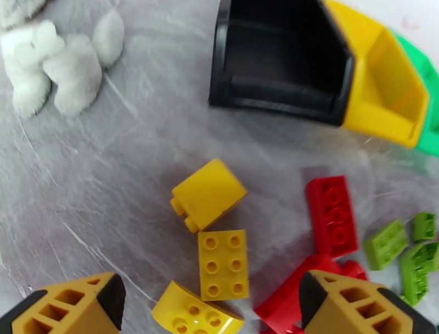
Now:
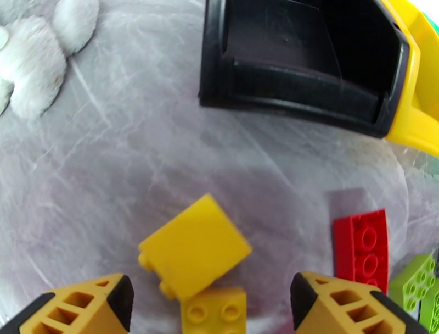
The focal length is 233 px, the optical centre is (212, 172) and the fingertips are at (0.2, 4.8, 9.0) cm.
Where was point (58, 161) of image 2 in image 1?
[98, 147]
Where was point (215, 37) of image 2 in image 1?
[219, 62]
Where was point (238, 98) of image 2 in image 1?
[235, 101]
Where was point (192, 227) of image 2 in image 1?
[207, 177]
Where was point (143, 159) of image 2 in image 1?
[168, 145]
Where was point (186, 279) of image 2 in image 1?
[203, 212]
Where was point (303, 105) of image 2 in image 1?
[278, 105]
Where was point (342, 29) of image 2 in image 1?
[311, 50]
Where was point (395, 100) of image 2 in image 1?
[345, 98]
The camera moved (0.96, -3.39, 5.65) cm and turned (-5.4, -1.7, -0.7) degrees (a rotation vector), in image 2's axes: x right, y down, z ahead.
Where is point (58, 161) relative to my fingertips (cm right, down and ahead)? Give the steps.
Same point in image 1: (98, 147)
Lens distortion: too large to triangulate
Depth by eye: about 13.1 cm
Right of the camera: about -10.6 cm
Down from the camera: about -0.7 cm
From the fingertips = (right, down, depth) - fingertips = (-10.6, -0.7, 13.1) - (0.2, 4.8, 9.0) = (-10.8, -5.5, 4.1) cm
Between the fingers? no
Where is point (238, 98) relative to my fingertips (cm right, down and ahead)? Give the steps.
Same point in image 1: (235, 101)
Lens distortion: small
Corrected for the turn = (235, 101) rotated by (5.4, 1.7, 0.7) degrees = (244, 76)
Disparity in y = 76 - 98 = -22 px
Pixels from centre = 76 - 172 = -96 px
Depth = (focal length * move down - pixels from centre * move ahead) / disparity = (233 * (-3.39) - (-96) * 5.65) / (-22) = (-789.87 - (-542.4)) / (-22) = -247.47 / (-22) = 11.2 cm
Right of the camera: about 1.3 cm
Down from the camera: about -3.8 cm
From the fingertips = (right, down, depth) - fingertips = (1.3, -3.8, 11.2) - (0.2, 4.8, 9.0) = (1.1, -8.6, 2.2) cm
Between the fingers? no
